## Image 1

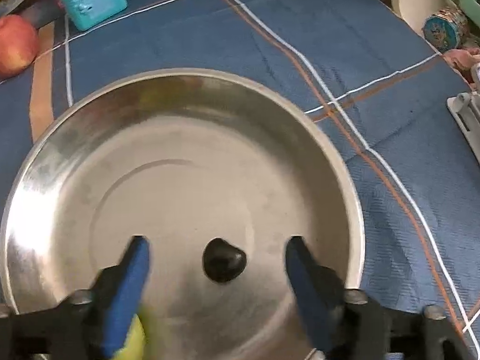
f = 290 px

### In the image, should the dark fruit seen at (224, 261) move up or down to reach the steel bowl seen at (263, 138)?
Up

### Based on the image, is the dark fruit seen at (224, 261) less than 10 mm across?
No

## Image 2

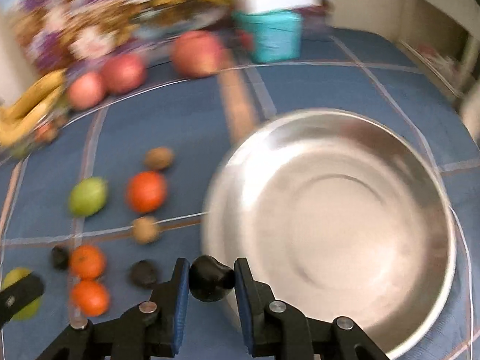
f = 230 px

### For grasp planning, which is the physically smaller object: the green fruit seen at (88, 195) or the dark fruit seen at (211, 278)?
The dark fruit

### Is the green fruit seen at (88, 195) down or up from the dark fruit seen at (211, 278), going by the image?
Up

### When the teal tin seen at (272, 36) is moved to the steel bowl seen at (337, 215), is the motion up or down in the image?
Down

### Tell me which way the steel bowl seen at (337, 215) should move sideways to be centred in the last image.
Left

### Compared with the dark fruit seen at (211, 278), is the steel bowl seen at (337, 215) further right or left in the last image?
Right

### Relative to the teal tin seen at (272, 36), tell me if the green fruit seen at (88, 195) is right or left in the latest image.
Left

